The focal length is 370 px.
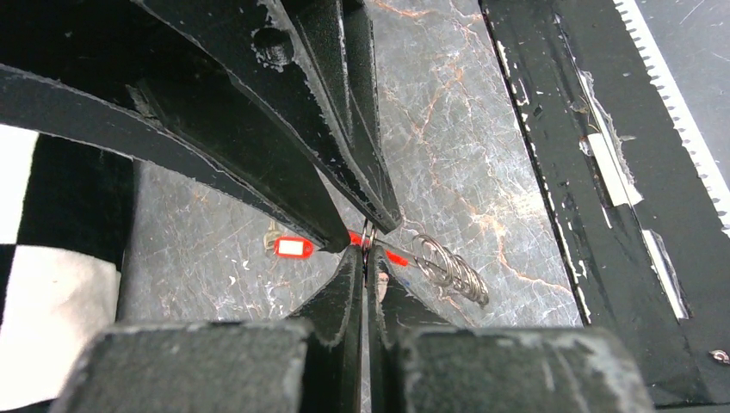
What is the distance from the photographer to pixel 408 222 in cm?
38.1

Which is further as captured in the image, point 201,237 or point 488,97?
point 201,237

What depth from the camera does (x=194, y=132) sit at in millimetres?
96

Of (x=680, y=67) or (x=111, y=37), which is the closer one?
(x=111, y=37)

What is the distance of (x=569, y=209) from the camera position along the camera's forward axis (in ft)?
1.09

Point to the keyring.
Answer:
(367,239)

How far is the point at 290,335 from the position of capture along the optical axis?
0.109 ft

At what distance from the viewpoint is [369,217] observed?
12.6 centimetres

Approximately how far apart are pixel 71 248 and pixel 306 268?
10.41 inches

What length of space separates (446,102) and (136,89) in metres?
0.35

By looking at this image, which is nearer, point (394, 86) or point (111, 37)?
point (111, 37)

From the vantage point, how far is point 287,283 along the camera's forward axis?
1.352 feet

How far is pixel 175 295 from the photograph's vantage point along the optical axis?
1.518 ft

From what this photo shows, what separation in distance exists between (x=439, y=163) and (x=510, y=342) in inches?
14.22

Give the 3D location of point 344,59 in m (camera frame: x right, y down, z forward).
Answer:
(-0.008, -0.043, 0.107)

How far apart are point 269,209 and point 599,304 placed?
299mm

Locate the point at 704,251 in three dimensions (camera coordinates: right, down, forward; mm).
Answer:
(260, 34, 287)

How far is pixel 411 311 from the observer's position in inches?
3.34
